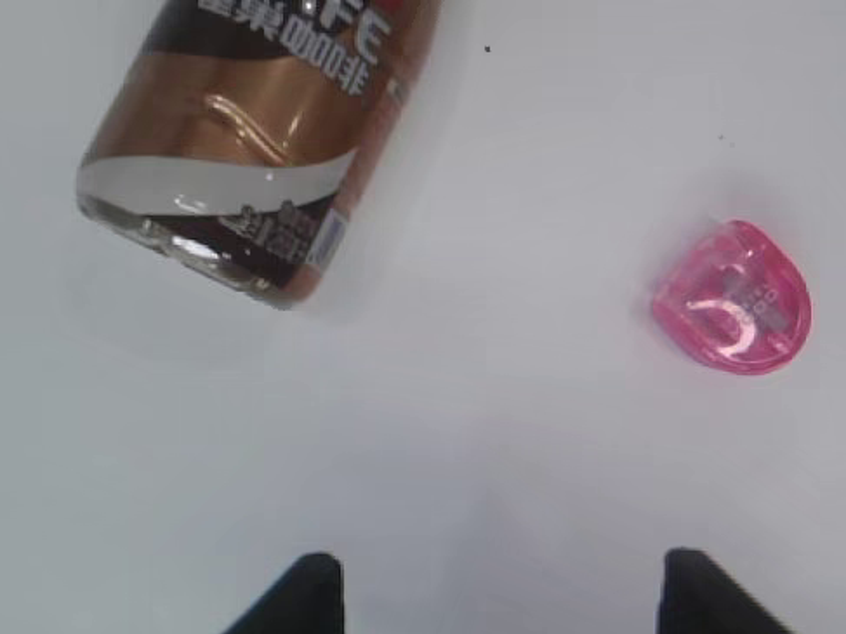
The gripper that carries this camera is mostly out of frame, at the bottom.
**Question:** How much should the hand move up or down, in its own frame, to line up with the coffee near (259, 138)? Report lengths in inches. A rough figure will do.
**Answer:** 2 inches up

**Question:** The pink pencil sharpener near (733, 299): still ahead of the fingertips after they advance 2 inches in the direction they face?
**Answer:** yes

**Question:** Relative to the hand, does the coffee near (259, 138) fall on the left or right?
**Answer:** left

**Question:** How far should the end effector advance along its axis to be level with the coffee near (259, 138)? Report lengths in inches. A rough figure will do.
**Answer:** around 3 inches

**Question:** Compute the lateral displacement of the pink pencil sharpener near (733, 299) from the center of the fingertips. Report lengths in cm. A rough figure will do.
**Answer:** 7 centimeters right

